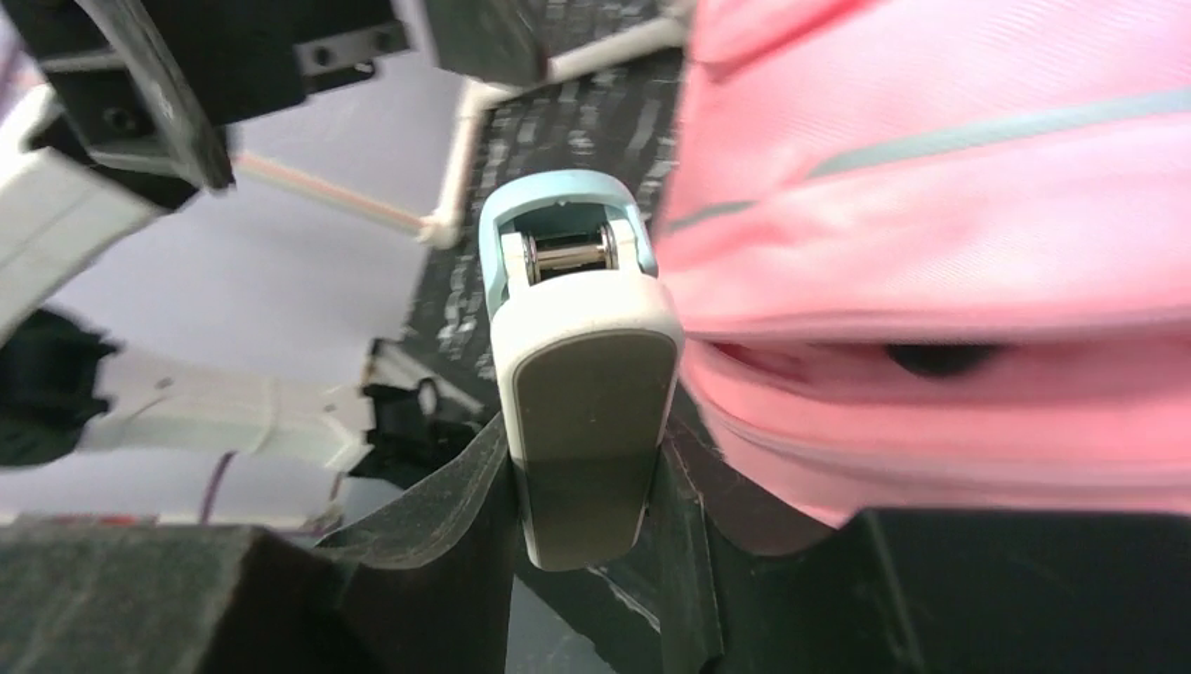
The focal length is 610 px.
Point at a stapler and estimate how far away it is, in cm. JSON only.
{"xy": [579, 365], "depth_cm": 9.2}
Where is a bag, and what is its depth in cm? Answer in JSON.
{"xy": [955, 211], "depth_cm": 16.6}
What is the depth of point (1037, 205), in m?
0.15
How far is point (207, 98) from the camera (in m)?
0.17
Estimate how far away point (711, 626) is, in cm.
7.6
